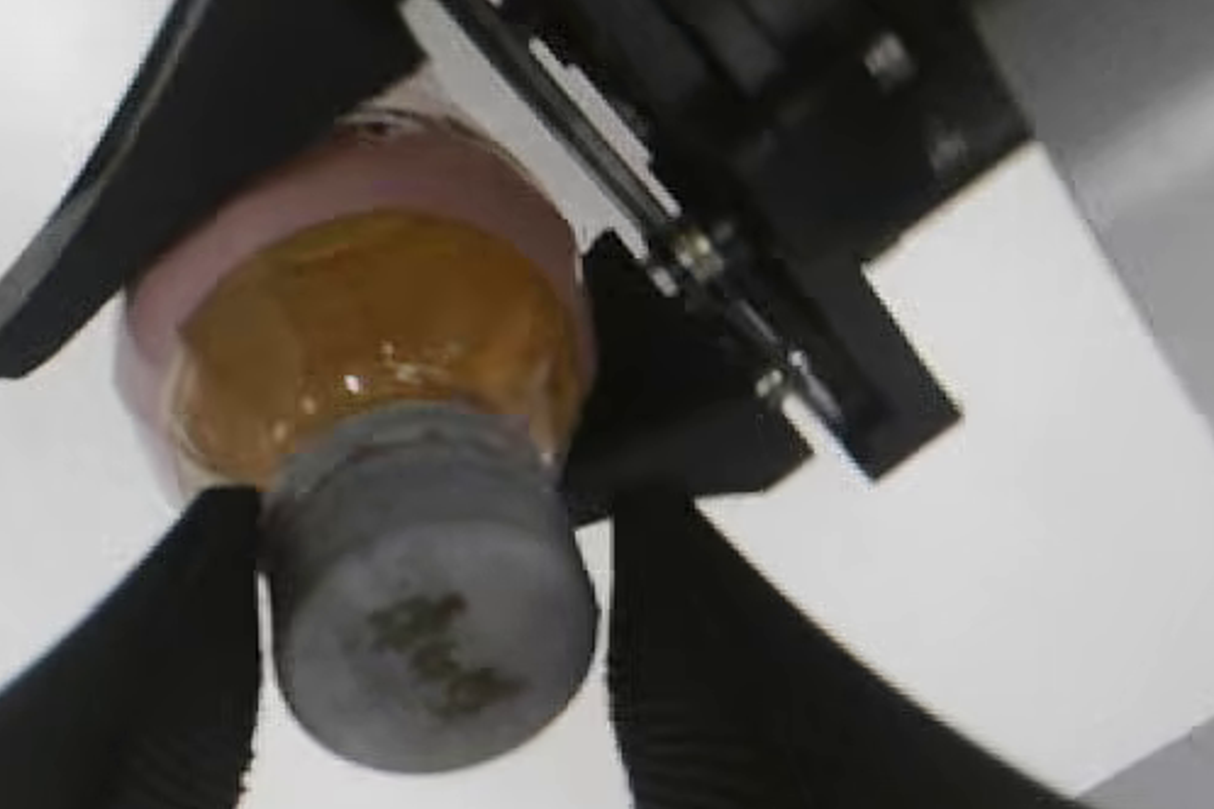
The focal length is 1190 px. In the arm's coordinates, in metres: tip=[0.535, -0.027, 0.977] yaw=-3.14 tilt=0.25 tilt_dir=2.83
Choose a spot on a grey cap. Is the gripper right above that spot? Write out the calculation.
Grey cap: pixel (432, 632)
Where the gripper would land: (444, 580)
Gap right in the picture ≈ -0.007 m
Gap up in the picture ≈ 0.012 m (as if seen from straight overhead; perspective puts the point's pixel below the landing spot)
Picture right, in the arm's axes = (cos(yaw), sin(yaw)) = (cos(-3.14), sin(-3.14)) = (-1.000, -0.002)
Picture up, in the arm's axes = (-sin(yaw), cos(yaw)) = (0.002, -1.000)
Move = gap right * picture right + gap up * picture up = -0.007 * (-1.000, -0.002) + 0.012 * (0.002, -1.000) = (0.007, -0.012) m
Target = tip + move = (0.535, -0.027) + (0.007, -0.012) = (0.542, -0.039) m
Length of the move = sqrt(0.007^2 + (-0.012)^2) = 0.014 m
Lined up (within 0.02 m)? 0.014 < 0.02, so yes
